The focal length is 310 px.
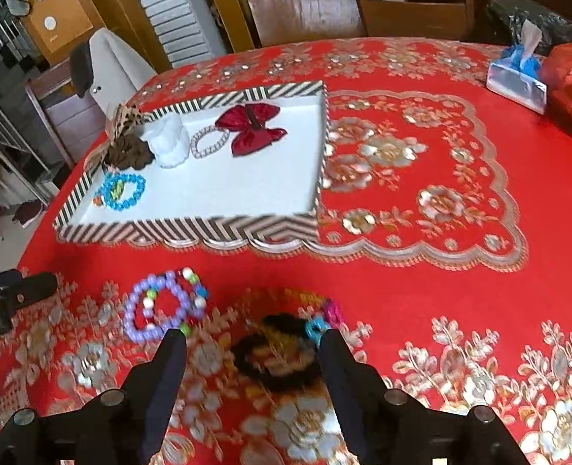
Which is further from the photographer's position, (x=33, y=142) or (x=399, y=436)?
(x=33, y=142)

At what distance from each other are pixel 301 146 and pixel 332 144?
0.04 metres

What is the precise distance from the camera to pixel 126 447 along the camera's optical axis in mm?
57

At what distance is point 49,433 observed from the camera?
5.2 centimetres

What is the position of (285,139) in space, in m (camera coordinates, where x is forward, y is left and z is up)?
(0.362, -0.001, 0.111)

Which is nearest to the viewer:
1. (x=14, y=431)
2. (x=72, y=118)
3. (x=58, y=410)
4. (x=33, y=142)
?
(x=14, y=431)

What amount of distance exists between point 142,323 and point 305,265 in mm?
153

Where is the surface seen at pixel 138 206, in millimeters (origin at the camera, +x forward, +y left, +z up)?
(349, 177, 34)

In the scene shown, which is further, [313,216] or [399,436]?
[313,216]

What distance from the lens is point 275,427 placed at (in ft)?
0.60

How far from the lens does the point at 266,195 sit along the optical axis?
312mm

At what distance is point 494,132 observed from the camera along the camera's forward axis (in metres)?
0.32

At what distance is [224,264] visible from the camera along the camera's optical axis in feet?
0.90

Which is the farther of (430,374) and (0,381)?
(0,381)

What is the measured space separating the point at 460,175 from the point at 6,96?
11.823ft

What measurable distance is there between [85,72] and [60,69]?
12.3cm

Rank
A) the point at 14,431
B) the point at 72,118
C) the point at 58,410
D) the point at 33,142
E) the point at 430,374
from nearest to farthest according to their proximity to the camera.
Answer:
the point at 14,431 < the point at 430,374 < the point at 58,410 < the point at 72,118 < the point at 33,142

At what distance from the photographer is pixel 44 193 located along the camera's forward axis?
184.5 centimetres

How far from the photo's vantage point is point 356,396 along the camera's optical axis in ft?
0.26

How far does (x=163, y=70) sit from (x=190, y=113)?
35.38 inches

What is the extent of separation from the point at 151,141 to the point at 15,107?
2990mm

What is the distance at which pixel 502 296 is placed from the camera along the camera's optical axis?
0.20 m

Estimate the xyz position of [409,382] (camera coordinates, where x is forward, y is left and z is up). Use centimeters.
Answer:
(18.5, -8.8, -9.9)
